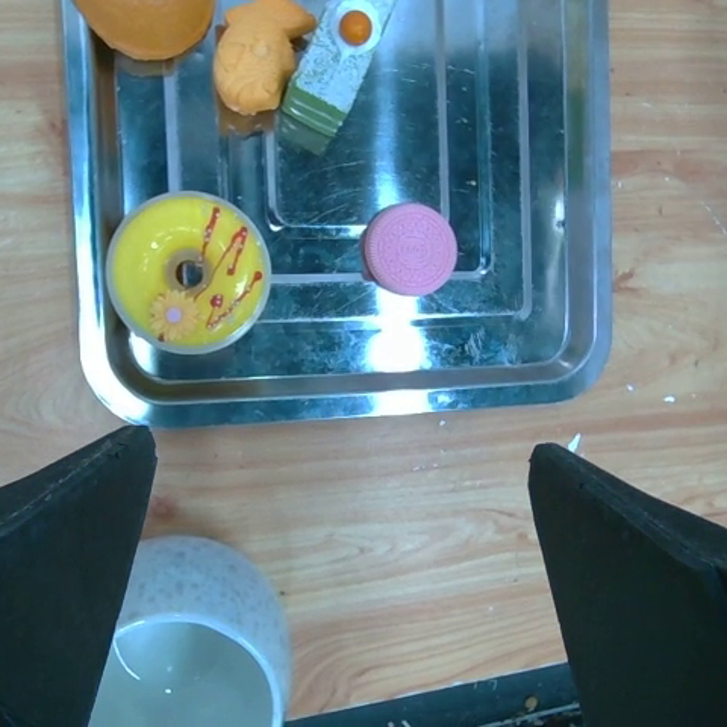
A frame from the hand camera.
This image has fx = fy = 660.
1. If someone blew on the off-white mug at pixel <200, 655> from the side facing the middle of the photo, which way would it drift in the image, right or left?
A) left B) right
A
2. If the photo is trimmed a little at a time from the bottom, which of the yellow doughnut at pixel <187, 249> or the off-white mug at pixel <200, 655> gets cut off first?
A) the yellow doughnut B) the off-white mug
B
